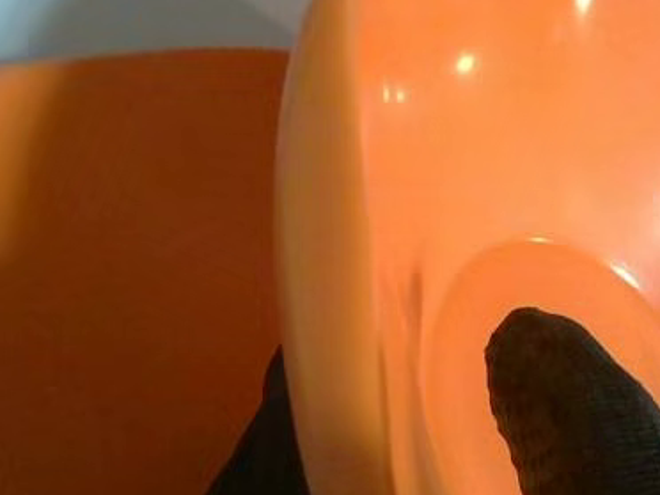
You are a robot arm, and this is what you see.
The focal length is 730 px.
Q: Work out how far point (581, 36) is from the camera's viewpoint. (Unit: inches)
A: Approximately 6 in
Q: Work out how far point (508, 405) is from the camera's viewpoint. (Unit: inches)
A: Approximately 3 in
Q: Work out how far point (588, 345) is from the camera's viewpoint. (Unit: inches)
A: Approximately 3 in
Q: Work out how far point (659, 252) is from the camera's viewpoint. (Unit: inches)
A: Approximately 7 in
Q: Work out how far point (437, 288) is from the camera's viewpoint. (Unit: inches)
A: Approximately 5 in
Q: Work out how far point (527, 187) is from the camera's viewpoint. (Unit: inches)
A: Approximately 6 in
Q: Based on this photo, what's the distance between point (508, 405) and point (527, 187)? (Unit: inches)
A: Approximately 3 in
